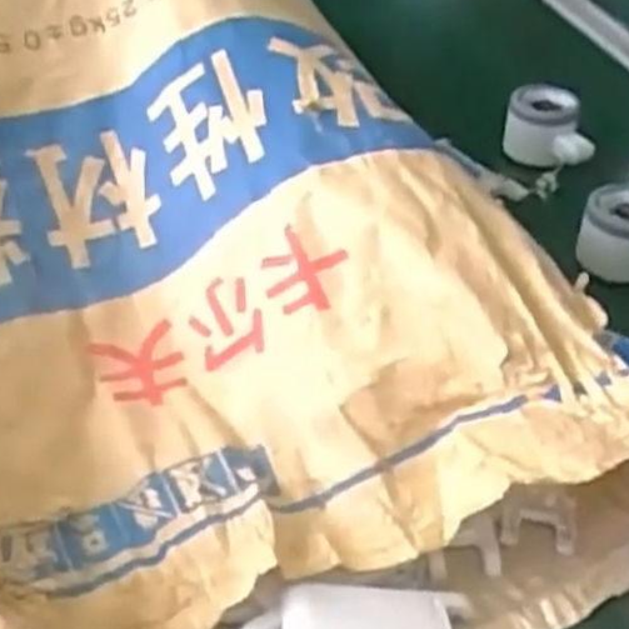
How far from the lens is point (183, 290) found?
618 millimetres

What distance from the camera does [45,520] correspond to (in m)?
0.519

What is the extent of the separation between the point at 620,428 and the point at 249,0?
42.8 centimetres

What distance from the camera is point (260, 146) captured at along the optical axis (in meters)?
0.606

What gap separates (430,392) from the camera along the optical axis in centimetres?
53.7

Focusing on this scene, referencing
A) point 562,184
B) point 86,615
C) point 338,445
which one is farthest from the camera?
point 562,184

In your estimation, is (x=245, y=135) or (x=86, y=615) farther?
(x=245, y=135)

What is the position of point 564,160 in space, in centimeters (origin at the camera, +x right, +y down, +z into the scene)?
(22.3, -13.8, 90.7)

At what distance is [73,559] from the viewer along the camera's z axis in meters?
0.515

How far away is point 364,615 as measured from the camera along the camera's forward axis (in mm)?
495

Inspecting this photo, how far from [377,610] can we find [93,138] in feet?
1.235

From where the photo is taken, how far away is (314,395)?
0.556 meters

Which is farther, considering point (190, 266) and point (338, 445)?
point (190, 266)

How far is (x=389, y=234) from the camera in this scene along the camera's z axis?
549mm

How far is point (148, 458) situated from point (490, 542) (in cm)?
19.4

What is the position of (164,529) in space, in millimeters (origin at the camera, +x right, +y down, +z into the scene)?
(-79, 113, 526)

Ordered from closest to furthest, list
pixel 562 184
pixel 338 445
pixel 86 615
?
1. pixel 86 615
2. pixel 338 445
3. pixel 562 184

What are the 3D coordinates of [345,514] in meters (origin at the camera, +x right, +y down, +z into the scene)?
(0.016, 0.105, 0.530)

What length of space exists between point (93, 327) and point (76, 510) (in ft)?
0.427

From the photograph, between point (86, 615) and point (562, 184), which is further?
point (562, 184)

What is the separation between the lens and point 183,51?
675mm

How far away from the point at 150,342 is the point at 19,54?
0.820ft

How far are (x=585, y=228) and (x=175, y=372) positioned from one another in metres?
0.343
